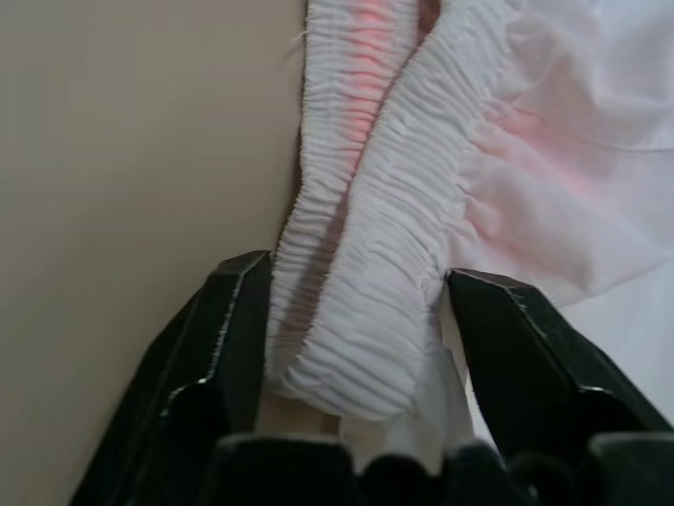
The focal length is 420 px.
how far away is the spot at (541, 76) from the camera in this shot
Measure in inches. 4.3
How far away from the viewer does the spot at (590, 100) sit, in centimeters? 11.2
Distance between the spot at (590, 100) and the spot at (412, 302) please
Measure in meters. 0.077
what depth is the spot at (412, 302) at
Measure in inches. 3.6
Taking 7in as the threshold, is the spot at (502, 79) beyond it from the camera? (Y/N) N
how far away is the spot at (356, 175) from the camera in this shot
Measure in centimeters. 9.2
